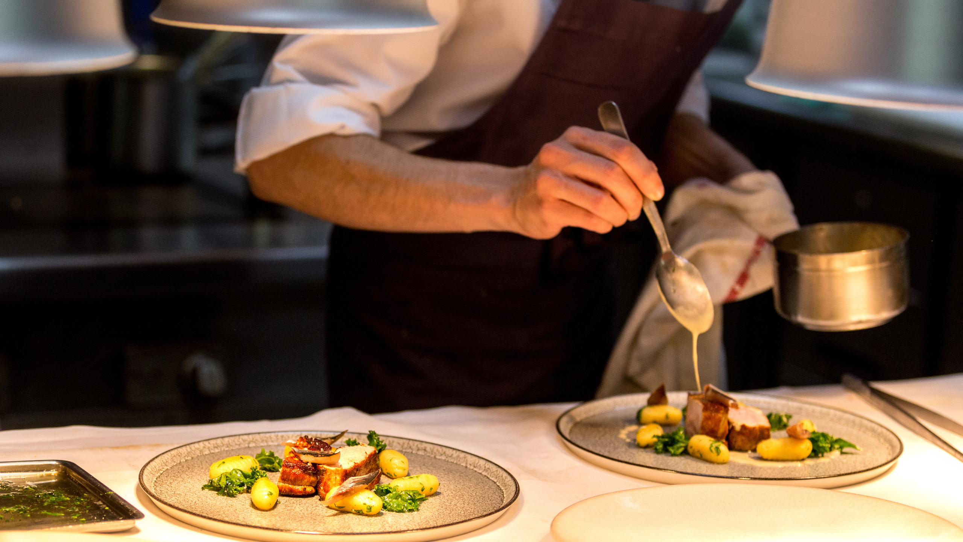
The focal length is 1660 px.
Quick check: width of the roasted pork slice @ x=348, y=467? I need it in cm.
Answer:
5.0 cm
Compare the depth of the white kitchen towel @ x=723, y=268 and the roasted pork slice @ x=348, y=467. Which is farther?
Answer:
The white kitchen towel
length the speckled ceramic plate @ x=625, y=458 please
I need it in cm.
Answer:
27.1 cm
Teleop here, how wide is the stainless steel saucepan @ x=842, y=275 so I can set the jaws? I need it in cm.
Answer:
11.4 cm
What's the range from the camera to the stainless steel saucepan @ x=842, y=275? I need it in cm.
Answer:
140.7 cm
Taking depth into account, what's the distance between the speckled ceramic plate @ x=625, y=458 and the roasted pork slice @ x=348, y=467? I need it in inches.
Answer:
9.1 in
